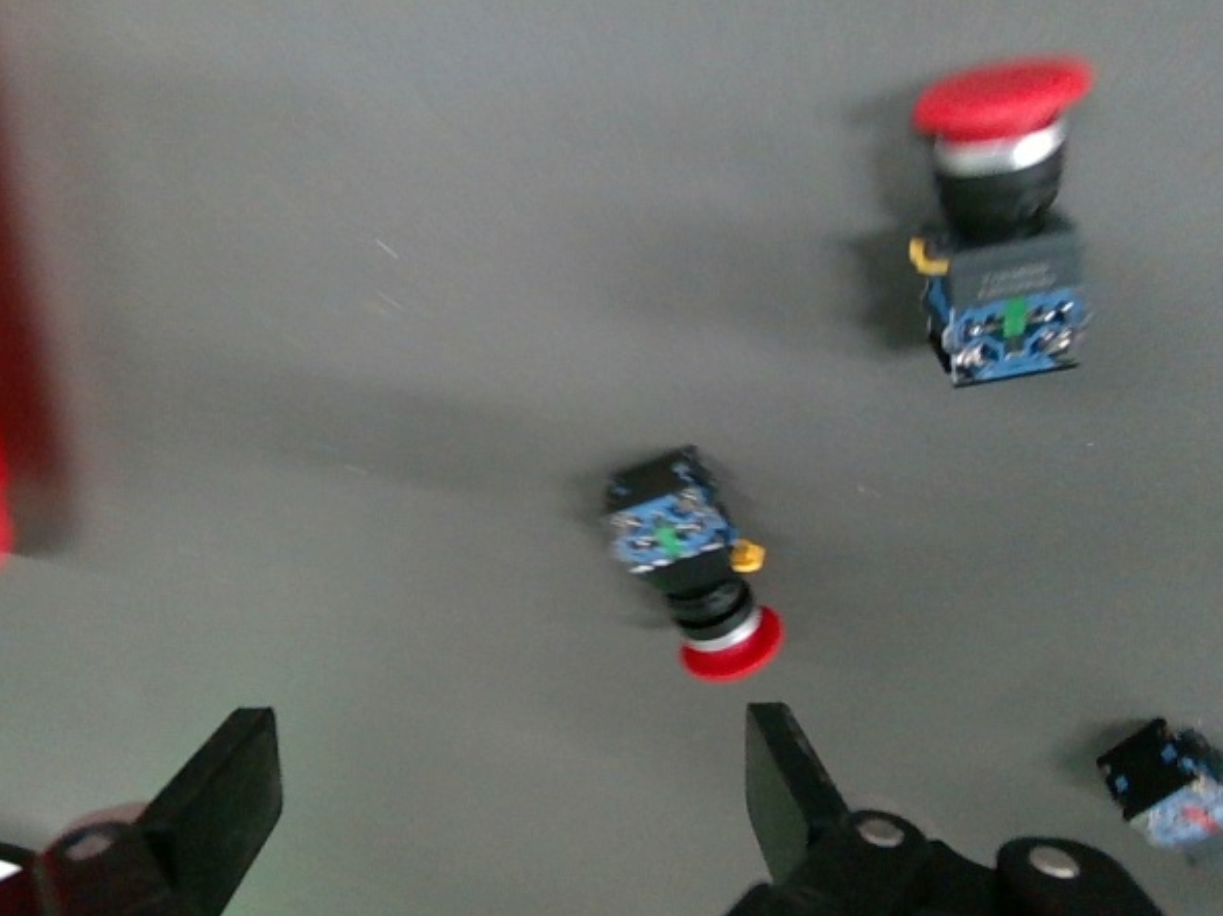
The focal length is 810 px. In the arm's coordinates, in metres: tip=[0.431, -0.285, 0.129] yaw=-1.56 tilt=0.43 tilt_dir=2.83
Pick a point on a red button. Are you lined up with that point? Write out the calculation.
Red button: at (1012, 98)
Going straight down, the gripper lands at: (590, 446)
Offset right in the image ≈ 0.109 m
Offset up in the image ≈ 0.115 m
Image right, in the arm's axes = (cos(yaw), sin(yaw)) = (cos(-1.56), sin(-1.56)) = (0.011, -1.000)
Image up, in the arm's axes = (-sin(yaw), cos(yaw)) = (1.000, 0.011)
Move = offset right × image right + offset up × image up = 0.109 × (0.011, -1.000) + 0.115 × (1.000, 0.011) = (0.116, -0.108) m
New position = tip + move = (0.431, -0.285) + (0.116, -0.108) = (0.547, -0.393) m
Distance to move = √(0.116² + (-0.108)²) = 0.158 m
Lined up (within 0.02 m)? 0.158 ≥ 0.02, so no
